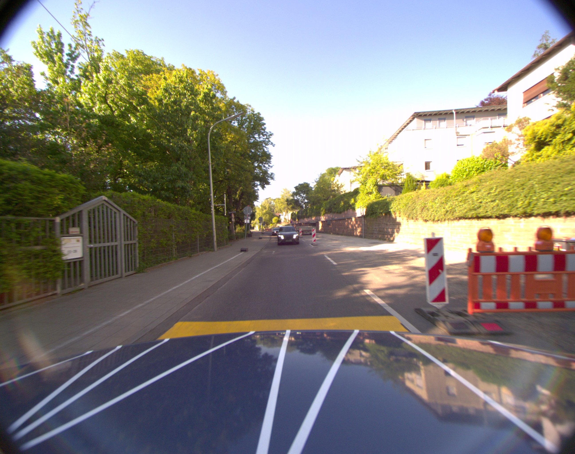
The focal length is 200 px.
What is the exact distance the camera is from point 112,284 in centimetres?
585

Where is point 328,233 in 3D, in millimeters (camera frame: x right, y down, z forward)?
(6857, 703, 34521)

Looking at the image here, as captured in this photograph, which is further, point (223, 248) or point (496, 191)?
point (223, 248)

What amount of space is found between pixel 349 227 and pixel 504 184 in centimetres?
1809

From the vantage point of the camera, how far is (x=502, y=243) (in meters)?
7.55

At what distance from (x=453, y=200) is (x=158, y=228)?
43.8 ft

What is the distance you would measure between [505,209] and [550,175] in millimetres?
1366

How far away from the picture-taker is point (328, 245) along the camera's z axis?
1620 centimetres

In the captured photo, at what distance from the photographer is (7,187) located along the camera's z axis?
145 inches

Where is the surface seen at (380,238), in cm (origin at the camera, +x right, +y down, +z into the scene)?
(791, 81, 1747)

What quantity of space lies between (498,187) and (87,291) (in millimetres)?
13550

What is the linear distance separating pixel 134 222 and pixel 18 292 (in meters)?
3.17

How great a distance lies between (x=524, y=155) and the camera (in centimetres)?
1223

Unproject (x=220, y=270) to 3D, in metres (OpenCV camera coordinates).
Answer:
(-2.65, 1.59, 7.87)

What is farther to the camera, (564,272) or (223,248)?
(223,248)

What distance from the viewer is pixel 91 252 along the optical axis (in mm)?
5198

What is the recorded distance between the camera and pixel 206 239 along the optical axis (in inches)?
506

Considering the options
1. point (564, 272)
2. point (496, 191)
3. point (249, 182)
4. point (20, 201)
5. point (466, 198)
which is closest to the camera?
point (564, 272)

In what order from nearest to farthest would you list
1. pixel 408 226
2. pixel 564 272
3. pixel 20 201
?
pixel 564 272
pixel 20 201
pixel 408 226

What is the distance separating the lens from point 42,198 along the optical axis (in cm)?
404

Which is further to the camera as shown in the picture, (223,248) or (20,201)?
(223,248)

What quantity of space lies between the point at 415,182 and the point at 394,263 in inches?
589

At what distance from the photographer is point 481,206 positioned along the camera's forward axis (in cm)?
809
